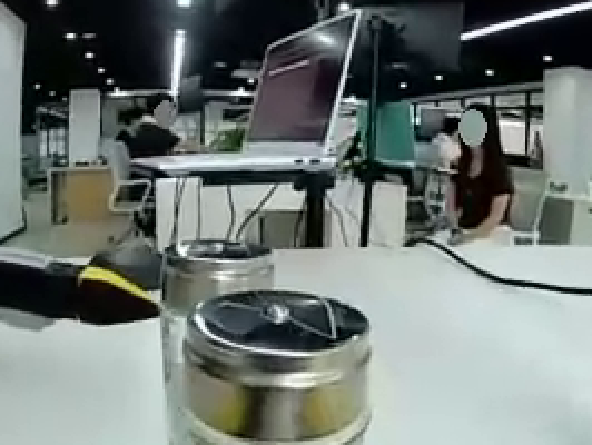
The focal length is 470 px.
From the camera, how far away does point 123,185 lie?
3.582m

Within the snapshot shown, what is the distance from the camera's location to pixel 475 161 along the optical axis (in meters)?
2.230

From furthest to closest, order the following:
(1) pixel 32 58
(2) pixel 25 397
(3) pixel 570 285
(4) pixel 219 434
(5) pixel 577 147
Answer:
(1) pixel 32 58 → (5) pixel 577 147 → (3) pixel 570 285 → (2) pixel 25 397 → (4) pixel 219 434

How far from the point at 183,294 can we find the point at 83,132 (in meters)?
6.313

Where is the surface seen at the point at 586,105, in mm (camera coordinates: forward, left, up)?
(4738, -3434, 1487)

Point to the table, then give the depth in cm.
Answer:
(521, 394), 24.8 cm

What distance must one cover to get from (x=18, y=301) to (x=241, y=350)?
19.3 cm

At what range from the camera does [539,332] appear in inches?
13.98

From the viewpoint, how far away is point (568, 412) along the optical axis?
8.77 inches

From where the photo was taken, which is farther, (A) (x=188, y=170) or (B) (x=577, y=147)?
(B) (x=577, y=147)

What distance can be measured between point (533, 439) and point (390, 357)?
12.0 cm

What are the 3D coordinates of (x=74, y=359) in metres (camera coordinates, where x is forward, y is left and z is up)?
(0.269, 0.142, -0.085)

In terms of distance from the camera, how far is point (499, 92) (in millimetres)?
5439

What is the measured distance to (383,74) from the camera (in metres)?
1.893

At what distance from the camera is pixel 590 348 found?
0.320 metres

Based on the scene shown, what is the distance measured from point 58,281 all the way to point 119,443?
0.094 metres

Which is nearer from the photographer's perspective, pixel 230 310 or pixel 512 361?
pixel 230 310

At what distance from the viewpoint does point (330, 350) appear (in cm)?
9.5
